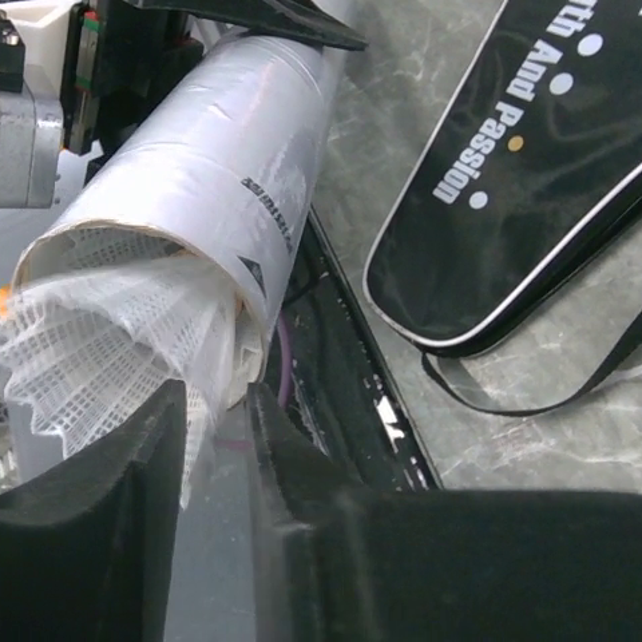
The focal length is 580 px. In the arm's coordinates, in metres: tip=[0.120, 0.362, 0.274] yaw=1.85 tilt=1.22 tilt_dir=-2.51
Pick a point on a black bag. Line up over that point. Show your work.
Black bag: at (610, 86)
Spot straight below the gripper: (214, 391)
Offset right in the picture ≈ 0.061 m
Offset up in the picture ≈ 0.178 m
Picture right, in the arm's axes = (cos(yaw), sin(yaw)) = (cos(1.85), sin(1.85)) = (-0.276, 0.961)
Picture up, in the arm's axes = (-sin(yaw), cos(yaw)) = (-0.961, -0.276)
Move = offset right × picture right + offset up × picture up = 0.061 × (-0.276, 0.961) + 0.178 × (-0.961, -0.276) = (-0.188, 0.009) m
Goal = tip + move = (0.120, 0.362) + (-0.188, 0.009) = (-0.068, 0.371) m
Length of the move = √((-0.188)² + 0.009²) = 0.188 m
Already lined up (within 0.02 m)? 0.188 ≥ 0.02, so no
